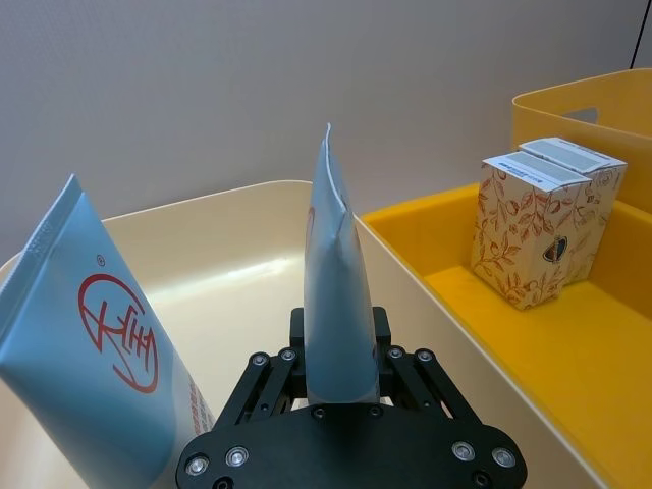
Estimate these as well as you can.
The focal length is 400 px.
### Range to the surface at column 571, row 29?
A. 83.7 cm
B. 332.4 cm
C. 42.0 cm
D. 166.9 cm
C

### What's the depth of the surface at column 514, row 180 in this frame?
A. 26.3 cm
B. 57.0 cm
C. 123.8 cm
A

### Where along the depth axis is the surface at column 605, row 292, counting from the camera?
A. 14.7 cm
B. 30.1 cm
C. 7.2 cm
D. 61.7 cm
B

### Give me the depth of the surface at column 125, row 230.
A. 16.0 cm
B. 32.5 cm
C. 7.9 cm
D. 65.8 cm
B

